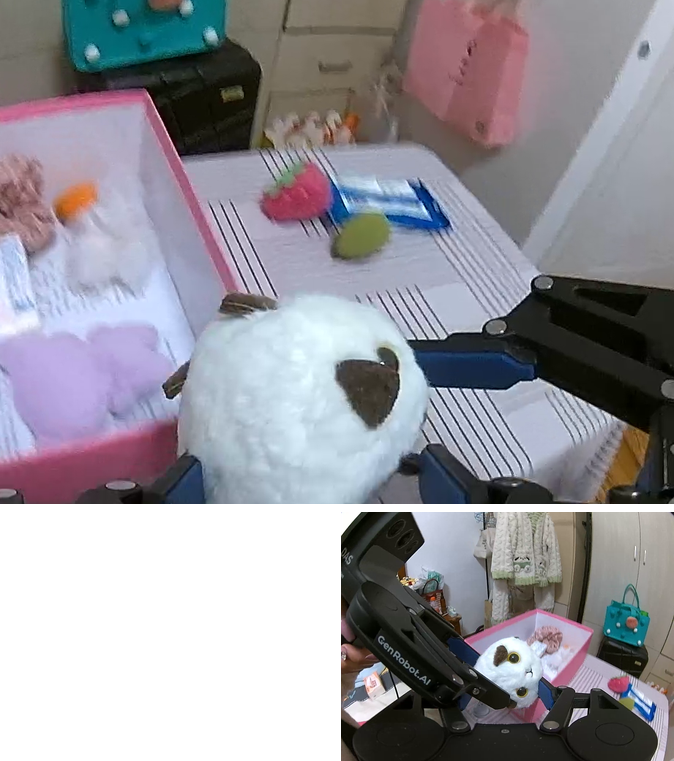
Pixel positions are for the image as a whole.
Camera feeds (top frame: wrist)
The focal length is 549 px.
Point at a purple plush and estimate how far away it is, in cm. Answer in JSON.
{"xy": [73, 378], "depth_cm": 30.2}
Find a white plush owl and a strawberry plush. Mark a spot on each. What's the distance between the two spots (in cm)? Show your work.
White plush owl: pixel (298, 415), depth ≈ 13.9 cm
Strawberry plush: pixel (298, 194), depth ≈ 47.4 cm
Offset across the image ≈ 14.2 cm
Depth offset = 47.4 - 13.9 = 33.5 cm
Total distance = √(offset across the image² + depth offset²) = √(14.2² + 33.5²) = 36.4 cm
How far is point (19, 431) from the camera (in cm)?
30.8
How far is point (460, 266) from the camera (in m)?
0.513
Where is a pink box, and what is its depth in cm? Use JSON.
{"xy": [44, 466], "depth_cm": 20.6}
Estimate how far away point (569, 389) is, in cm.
16.3
